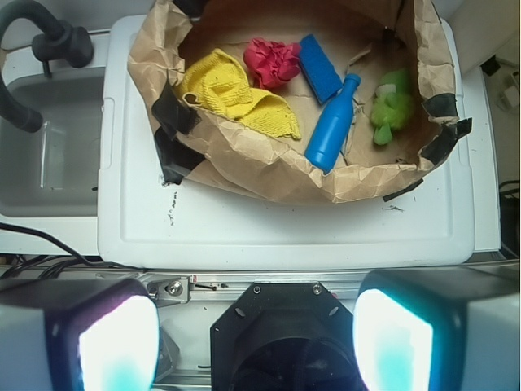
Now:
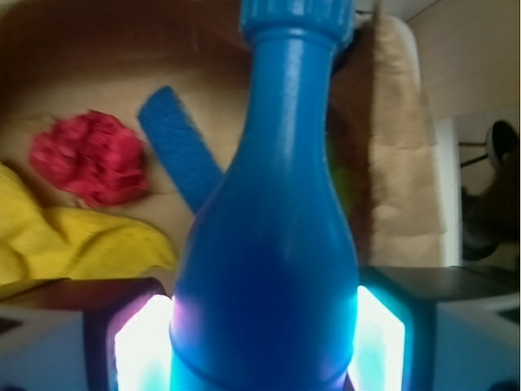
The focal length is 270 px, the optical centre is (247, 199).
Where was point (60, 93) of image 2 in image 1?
[253, 36]
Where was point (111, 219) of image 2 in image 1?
[273, 95]
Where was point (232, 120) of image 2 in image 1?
[342, 59]
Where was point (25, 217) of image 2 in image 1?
[234, 80]
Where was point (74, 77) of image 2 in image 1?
[262, 29]
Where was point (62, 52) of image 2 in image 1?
[260, 15]
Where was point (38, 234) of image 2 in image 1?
[238, 91]
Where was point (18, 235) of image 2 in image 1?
[227, 90]
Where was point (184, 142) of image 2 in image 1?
[319, 60]
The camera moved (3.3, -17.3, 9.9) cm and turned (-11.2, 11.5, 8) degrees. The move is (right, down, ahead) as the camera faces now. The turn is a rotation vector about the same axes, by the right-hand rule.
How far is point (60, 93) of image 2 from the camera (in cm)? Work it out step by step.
Match in image 1: (253, 36)
Lens distortion: too large to triangulate
Depth ~ 15.2 cm
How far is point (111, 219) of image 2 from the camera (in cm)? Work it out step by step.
Match in image 1: (273, 95)
Lens distortion: small
With the camera's turn undone = (273, 95) rotated by (11.2, -11.5, -8) degrees = (198, 29)
Parallax in y = 29 - 219 = -190 px
Pixels from centre = 29 - 199 = -170 px
Depth = (focal length * move down - pixels from centre * move ahead) / parallax = (270 * (-17.3) - (-170) * 9.9) / (-190) = (-4671 - (-1683)) / (-190) = -2988 / (-190) = 15.7 cm
